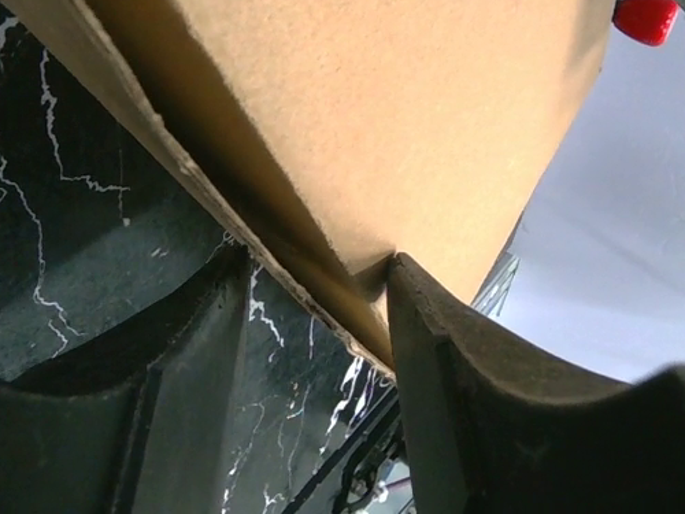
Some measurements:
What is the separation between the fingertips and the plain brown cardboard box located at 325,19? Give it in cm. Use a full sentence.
The distance separating the plain brown cardboard box located at 325,19 from the fingertips is 7.2 cm.
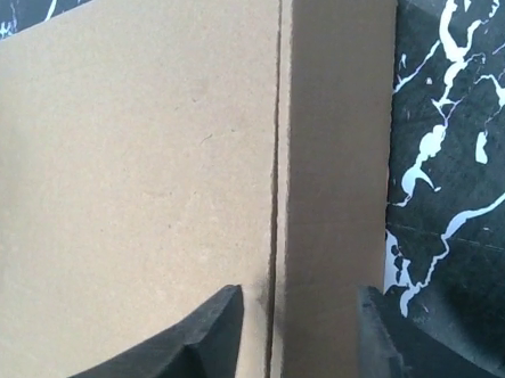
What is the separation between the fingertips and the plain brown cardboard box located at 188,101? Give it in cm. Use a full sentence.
The distance separating the plain brown cardboard box located at 188,101 from the fingertips is 8.2 cm.
